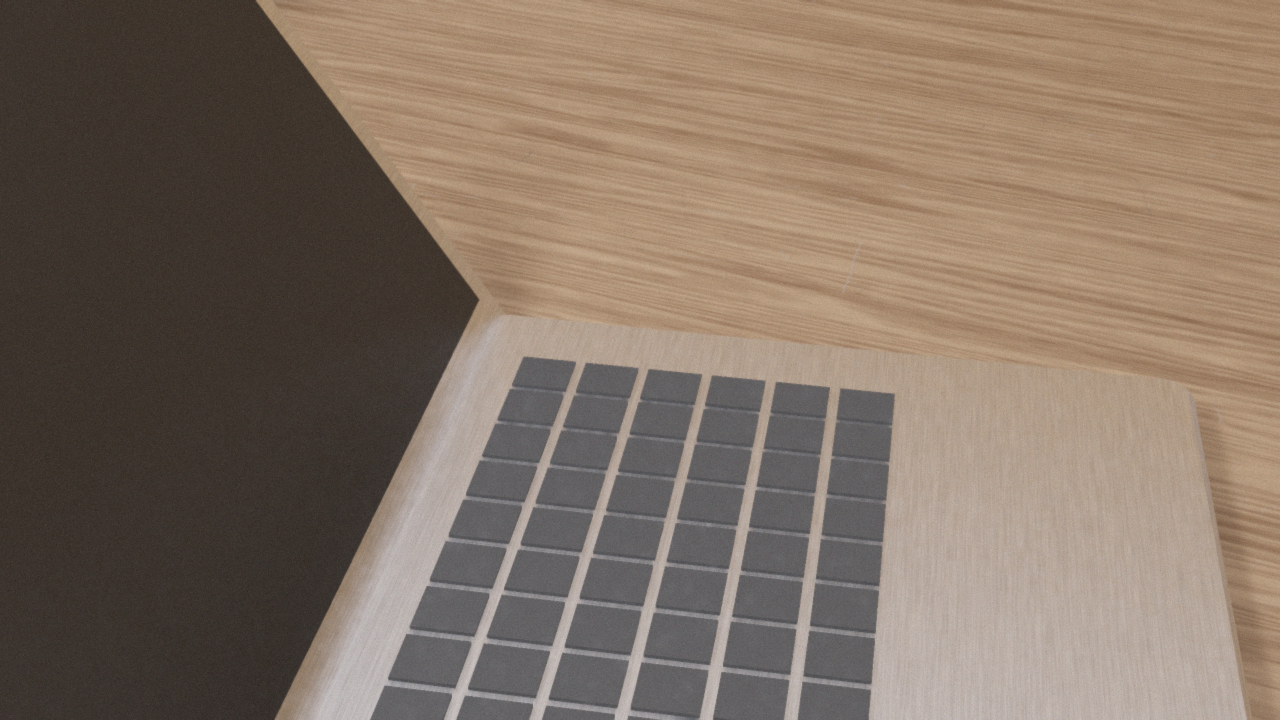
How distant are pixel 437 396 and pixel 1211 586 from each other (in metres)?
0.21

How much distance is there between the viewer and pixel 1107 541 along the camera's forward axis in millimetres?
486

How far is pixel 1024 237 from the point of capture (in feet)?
2.18

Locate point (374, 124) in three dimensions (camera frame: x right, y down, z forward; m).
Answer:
(-0.105, -0.093, 0.737)

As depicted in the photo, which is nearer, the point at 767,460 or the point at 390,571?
the point at 390,571

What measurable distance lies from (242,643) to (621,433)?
0.15 m

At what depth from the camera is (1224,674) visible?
1.449ft

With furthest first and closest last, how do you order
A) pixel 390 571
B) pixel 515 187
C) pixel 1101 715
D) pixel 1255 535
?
pixel 515 187 → pixel 1255 535 → pixel 390 571 → pixel 1101 715

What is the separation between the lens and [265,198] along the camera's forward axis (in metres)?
0.49

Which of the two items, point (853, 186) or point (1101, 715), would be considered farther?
point (853, 186)

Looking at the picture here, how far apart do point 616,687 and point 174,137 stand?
17.8 cm

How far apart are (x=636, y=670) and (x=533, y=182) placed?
294mm

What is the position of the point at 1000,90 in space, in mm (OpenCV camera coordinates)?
(151, -113, 781)

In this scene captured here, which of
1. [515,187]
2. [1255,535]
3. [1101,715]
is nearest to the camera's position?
[1101,715]

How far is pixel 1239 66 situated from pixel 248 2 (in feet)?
1.53

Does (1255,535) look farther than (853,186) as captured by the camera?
No

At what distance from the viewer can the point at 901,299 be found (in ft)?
2.04

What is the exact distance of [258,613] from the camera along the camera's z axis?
16.51 inches

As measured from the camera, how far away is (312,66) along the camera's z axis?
548 millimetres

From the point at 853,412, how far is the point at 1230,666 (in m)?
0.14

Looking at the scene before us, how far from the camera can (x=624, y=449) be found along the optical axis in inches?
20.36

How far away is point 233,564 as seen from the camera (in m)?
0.42

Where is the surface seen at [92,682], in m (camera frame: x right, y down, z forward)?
(-0.108, 0.063, 0.367)
